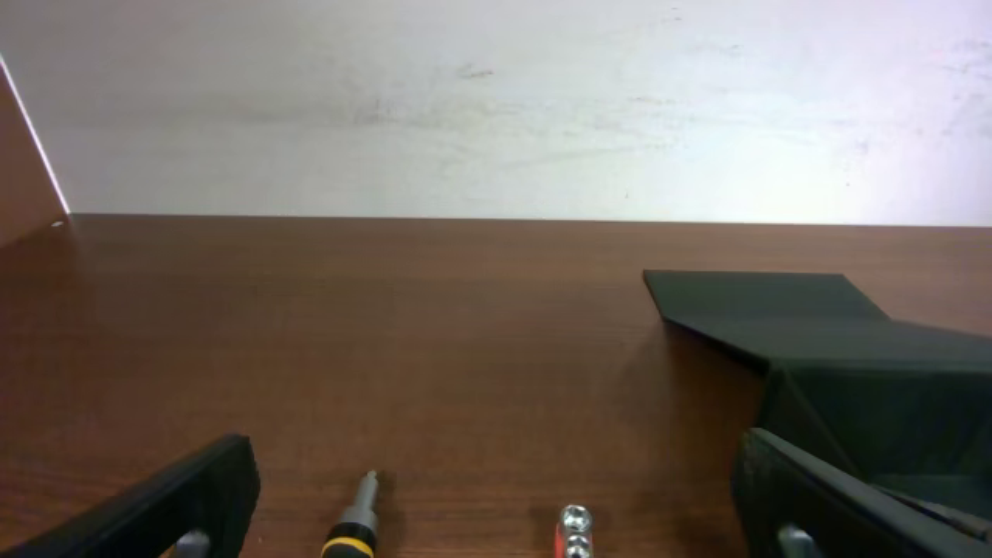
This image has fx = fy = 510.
is the screwdriver more right than the gripper fingers
Answer:
no
up or down in the cam view to aim at the screwdriver
Answer:
down
How much more forward travel do the fingers need to be level with the screwdriver?
Answer:
approx. 0.095 meters
